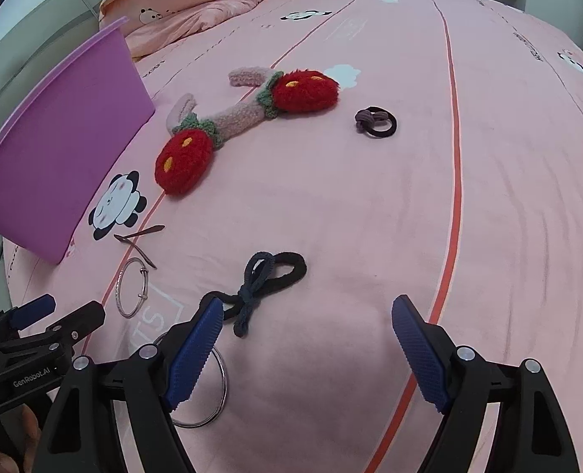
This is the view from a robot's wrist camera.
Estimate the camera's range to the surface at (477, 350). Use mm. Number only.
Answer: 112
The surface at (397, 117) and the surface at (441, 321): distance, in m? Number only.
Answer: 0.188
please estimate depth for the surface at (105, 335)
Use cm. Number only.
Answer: 17.6
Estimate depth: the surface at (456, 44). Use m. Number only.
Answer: 0.280
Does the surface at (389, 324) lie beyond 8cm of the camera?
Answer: yes
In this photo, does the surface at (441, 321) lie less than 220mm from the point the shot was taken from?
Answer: yes
